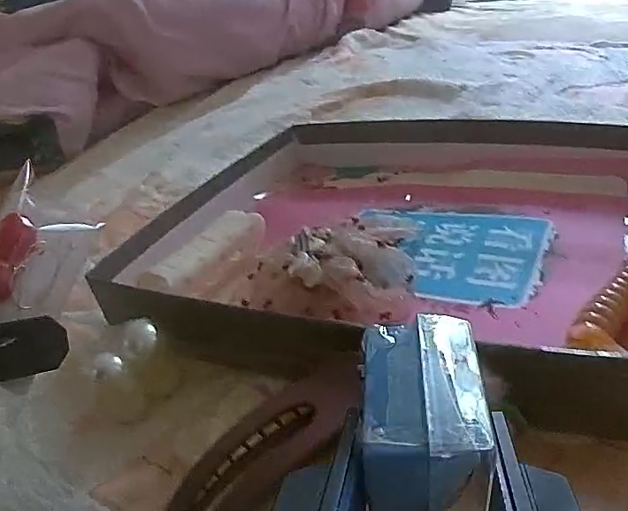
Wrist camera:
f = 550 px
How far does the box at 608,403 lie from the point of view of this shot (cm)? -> 15.2
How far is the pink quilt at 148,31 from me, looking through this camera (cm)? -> 73.6
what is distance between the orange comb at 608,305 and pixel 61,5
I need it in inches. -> 33.6
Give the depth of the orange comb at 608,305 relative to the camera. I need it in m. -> 0.193
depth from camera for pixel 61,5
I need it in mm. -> 724
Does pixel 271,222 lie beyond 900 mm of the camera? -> no
